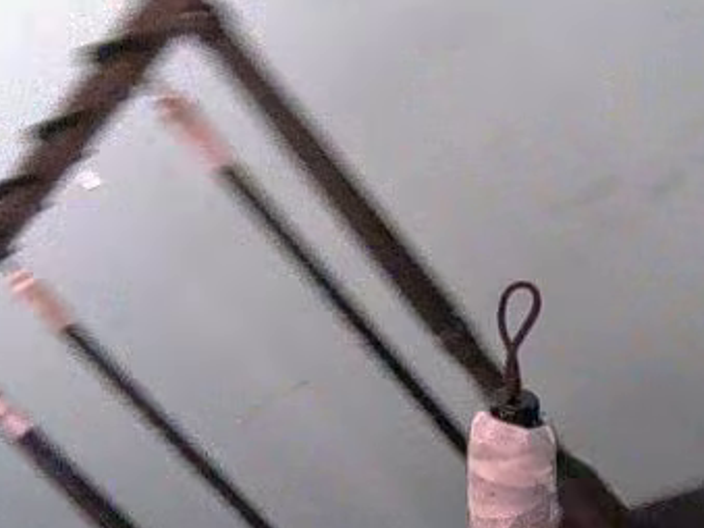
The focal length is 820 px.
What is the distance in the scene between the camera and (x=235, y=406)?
591 millimetres

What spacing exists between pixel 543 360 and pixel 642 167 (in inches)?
5.13

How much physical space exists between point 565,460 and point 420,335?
21.8cm

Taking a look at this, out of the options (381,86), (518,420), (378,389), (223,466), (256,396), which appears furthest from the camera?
(223,466)

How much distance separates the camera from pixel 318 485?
597mm

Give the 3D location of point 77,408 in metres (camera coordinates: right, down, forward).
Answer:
(-0.215, 0.116, 0.672)

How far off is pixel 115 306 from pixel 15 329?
4.39 inches

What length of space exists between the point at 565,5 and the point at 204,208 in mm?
249

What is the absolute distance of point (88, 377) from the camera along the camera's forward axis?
25.42 inches

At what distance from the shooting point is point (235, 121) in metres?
0.466

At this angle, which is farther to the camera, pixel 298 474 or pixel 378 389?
pixel 298 474

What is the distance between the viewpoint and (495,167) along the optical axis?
1.344ft

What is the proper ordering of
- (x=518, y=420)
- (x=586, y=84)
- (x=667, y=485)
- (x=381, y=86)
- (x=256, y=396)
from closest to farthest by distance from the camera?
(x=518, y=420), (x=586, y=84), (x=381, y=86), (x=667, y=485), (x=256, y=396)

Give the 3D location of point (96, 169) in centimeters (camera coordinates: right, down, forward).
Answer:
(-15.4, -5.6, 53.1)

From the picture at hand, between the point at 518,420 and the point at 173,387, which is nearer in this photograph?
the point at 518,420

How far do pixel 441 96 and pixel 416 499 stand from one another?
290 mm

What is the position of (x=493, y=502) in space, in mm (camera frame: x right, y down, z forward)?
(22, 37, 123)

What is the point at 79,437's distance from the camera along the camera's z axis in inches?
27.28

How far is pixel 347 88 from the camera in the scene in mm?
426

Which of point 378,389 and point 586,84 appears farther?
point 378,389

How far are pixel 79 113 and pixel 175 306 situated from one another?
11.40 inches

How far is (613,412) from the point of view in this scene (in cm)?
44.8

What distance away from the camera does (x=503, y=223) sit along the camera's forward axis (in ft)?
1.387
